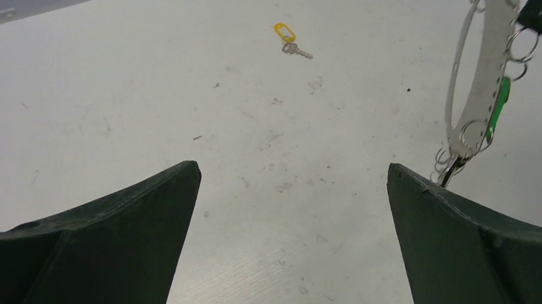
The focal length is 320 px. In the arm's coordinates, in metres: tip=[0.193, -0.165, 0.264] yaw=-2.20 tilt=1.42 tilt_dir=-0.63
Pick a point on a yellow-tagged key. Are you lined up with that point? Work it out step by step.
Yellow-tagged key: at (286, 34)
Spot straight below the gripper: (286, 258)
Error right in the picture ≈ -0.015 m
Error up in the picture ≈ 0.362 m
Picture right, in the arm's axes = (cos(yaw), sin(yaw)) = (cos(-2.20), sin(-2.20)) = (-0.589, -0.808)
Picture up, in the arm's axes = (-sin(yaw), cos(yaw)) = (0.808, -0.589)
Move = error right × picture right + error up × picture up = -0.015 × (-0.589, -0.808) + 0.362 × (0.808, -0.589) = (0.301, -0.201) m
New position = tip + move = (0.193, -0.165) + (0.301, -0.201) = (0.494, -0.366) m
Distance to move = √(0.301² + (-0.201)²) = 0.362 m
Lined up (within 0.02 m)? 0.362 ≥ 0.02, so no
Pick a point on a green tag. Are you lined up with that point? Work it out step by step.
Green tag: at (506, 85)
Spot straight below the gripper: (286, 258)
Error right in the picture ≈ 0.147 m
Error up in the picture ≈ 0.081 m
Picture right, in the arm's axes = (cos(yaw), sin(yaw)) = (cos(-2.20), sin(-2.20)) = (-0.589, -0.808)
Picture up, in the arm's axes = (-sin(yaw), cos(yaw)) = (0.808, -0.589)
Move = error right × picture right + error up × picture up = 0.147 × (-0.589, -0.808) + 0.081 × (0.808, -0.589) = (-0.021, -0.166) m
New position = tip + move = (0.193, -0.165) + (-0.021, -0.166) = (0.172, -0.331) m
Distance to move = √((-0.021)² + (-0.166)²) = 0.167 m
Lined up (within 0.02 m)? 0.167 ≥ 0.02, so no
